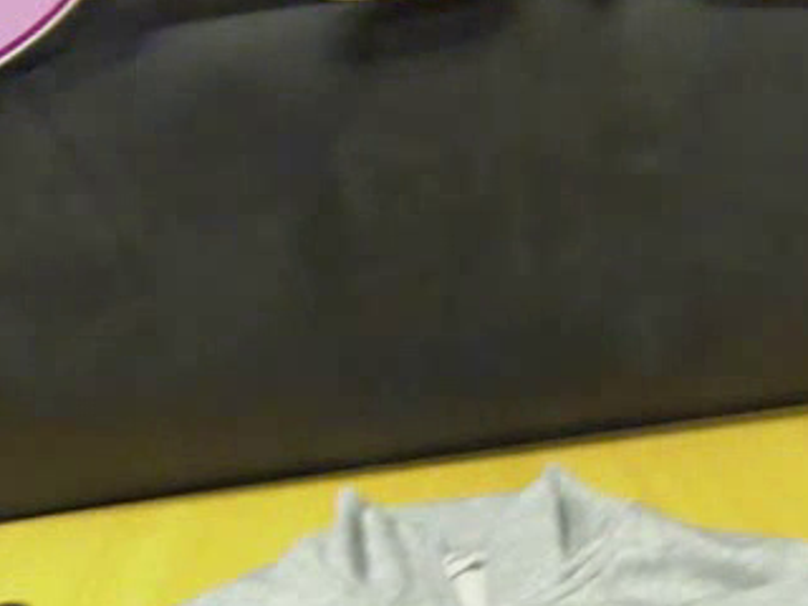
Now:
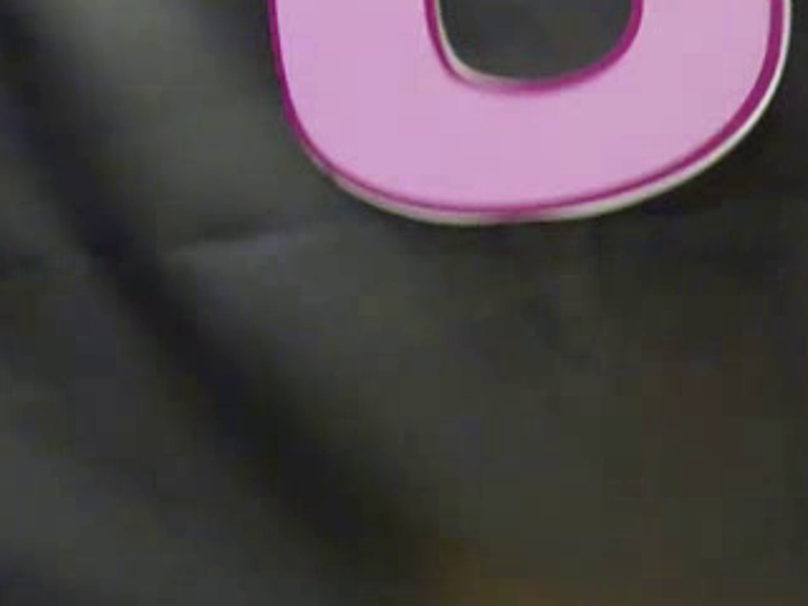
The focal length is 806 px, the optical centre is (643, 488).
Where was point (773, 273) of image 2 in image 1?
[121, 101]
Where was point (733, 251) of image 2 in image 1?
[88, 89]
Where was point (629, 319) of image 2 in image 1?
[16, 167]
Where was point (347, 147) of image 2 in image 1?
out of view
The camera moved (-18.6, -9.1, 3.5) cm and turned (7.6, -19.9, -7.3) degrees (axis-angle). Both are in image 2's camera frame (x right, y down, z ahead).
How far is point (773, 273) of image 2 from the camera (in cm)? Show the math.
Same point in image 1: (121, 101)
Lens distortion: too large to triangulate
Depth by eye: about 38.5 cm
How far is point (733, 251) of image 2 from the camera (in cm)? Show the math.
Same point in image 1: (88, 89)
Lens distortion: too large to triangulate
Depth by eye: about 38.1 cm
